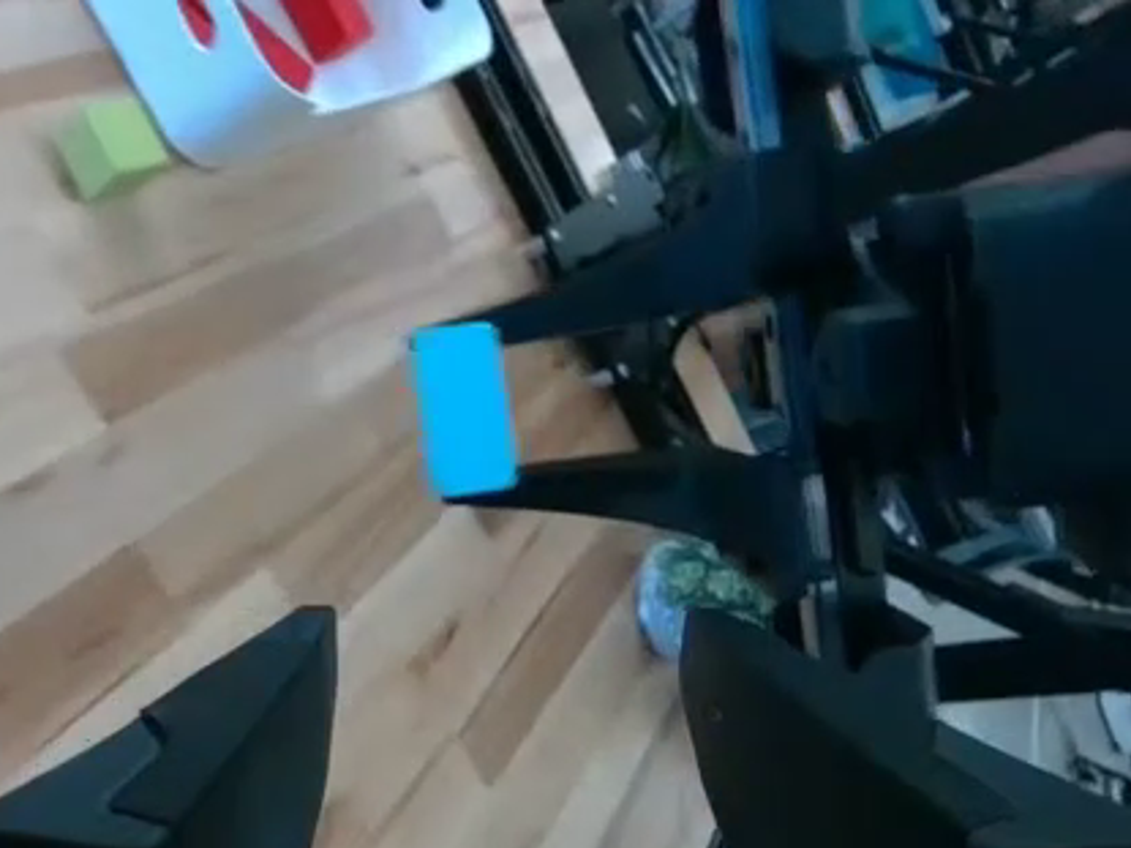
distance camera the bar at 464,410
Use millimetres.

Estimated at 158 mm.

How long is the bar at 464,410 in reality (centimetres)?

Roughly 3.0 cm at its longest.

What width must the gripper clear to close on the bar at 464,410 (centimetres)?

Close to 1.7 cm.

